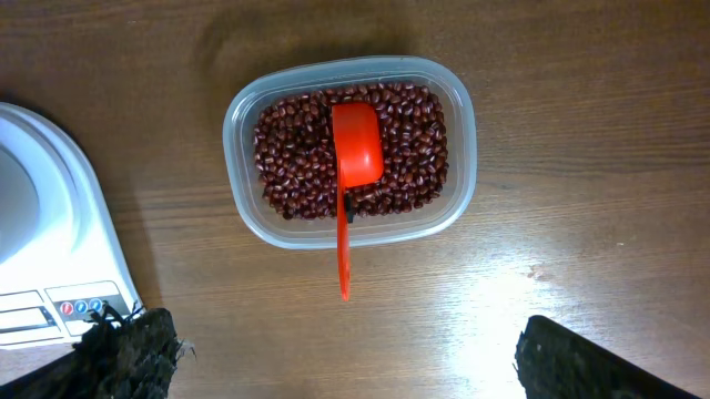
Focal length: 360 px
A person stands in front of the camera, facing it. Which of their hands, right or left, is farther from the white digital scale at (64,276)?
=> Left.
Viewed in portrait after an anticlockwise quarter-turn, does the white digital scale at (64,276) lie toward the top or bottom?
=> Bottom.
